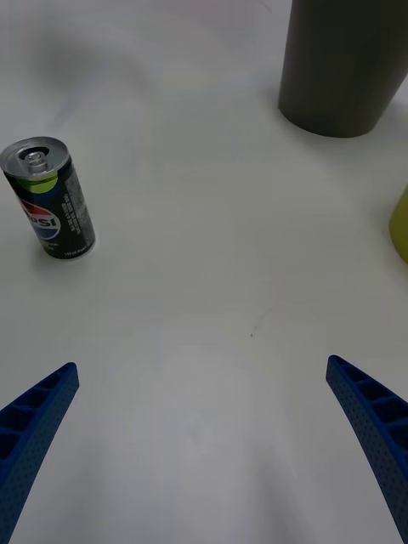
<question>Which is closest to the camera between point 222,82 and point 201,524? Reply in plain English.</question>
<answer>Point 201,524 is the nearer one.</answer>
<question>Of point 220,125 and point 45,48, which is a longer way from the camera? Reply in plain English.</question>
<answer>I'd go with point 45,48.</answer>
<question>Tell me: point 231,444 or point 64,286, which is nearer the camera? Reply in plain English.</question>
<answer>It's point 231,444.</answer>
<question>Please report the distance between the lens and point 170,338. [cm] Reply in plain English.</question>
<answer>Its depth is about 28.2 cm.</answer>
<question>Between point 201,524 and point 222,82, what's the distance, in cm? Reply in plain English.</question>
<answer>I'd say 59.0 cm.</answer>
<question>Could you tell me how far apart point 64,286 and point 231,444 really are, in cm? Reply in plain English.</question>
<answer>Best guess: 19.6 cm.</answer>
